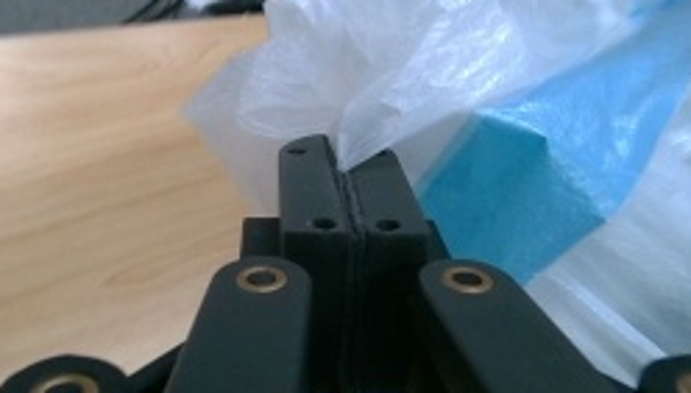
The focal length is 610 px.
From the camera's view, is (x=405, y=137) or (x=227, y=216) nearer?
(x=405, y=137)

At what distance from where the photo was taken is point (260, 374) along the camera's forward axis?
6.0 centimetres

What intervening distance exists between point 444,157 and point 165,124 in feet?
1.060

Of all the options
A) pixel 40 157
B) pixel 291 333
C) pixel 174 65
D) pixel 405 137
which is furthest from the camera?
pixel 174 65

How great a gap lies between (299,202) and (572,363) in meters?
0.047

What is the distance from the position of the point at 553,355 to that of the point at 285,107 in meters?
0.091

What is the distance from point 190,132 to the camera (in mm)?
418

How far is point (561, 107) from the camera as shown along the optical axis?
12.7cm

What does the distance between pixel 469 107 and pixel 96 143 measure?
0.308 m

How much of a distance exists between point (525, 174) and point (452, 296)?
5.4 cm

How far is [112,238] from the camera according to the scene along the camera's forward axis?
1.077 ft

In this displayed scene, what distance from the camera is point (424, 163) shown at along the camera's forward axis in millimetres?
129

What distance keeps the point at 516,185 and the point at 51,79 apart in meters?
0.365

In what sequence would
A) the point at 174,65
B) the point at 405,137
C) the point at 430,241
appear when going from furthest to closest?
1. the point at 174,65
2. the point at 405,137
3. the point at 430,241

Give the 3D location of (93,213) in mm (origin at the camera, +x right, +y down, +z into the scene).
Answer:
(-144, 10, 334)

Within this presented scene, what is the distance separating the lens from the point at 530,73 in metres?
0.136

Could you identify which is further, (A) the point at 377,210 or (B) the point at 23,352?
(B) the point at 23,352

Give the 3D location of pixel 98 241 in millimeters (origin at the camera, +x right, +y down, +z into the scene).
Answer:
(-137, 25, 324)

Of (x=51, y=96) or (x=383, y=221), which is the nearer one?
(x=383, y=221)

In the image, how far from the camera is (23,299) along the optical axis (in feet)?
0.922

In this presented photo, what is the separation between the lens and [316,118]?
13.7 centimetres

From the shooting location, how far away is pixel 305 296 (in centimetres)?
7.4

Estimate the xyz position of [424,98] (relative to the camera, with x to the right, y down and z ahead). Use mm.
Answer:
(16, -20, 125)
